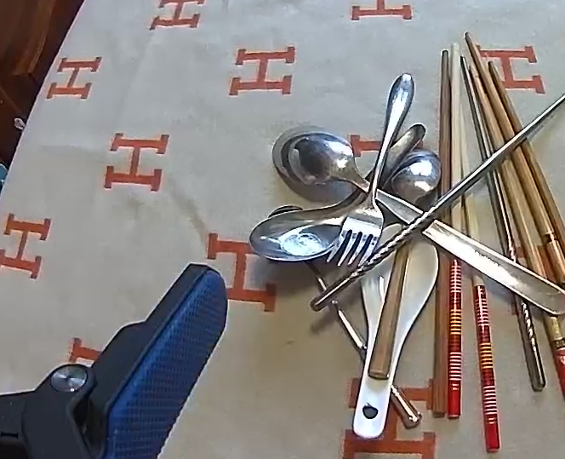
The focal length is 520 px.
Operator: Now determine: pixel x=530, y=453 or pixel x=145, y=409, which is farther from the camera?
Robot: pixel x=530, y=453
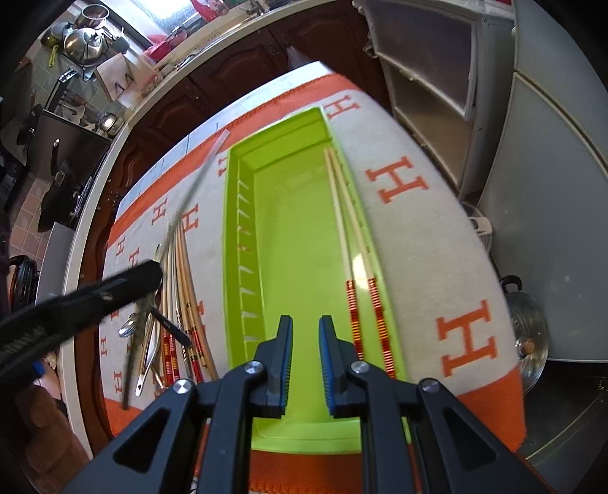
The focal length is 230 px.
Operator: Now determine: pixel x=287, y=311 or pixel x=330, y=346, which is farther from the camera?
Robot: pixel x=287, y=311
